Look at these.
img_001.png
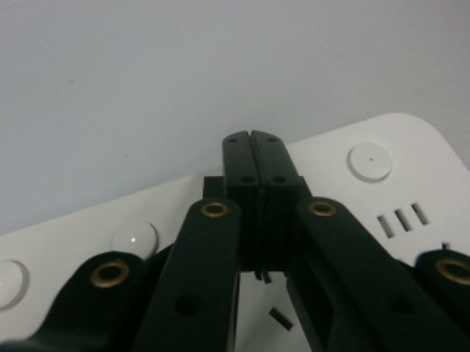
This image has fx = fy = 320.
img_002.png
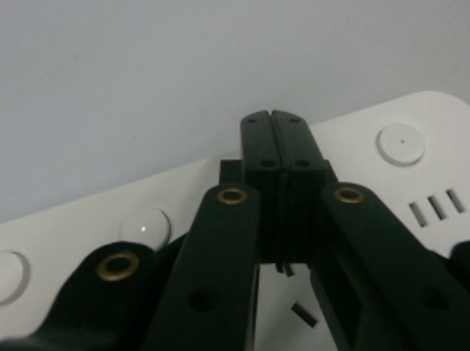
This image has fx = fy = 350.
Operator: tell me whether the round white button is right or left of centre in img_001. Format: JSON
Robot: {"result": "right"}
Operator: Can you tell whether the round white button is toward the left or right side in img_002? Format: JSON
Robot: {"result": "right"}
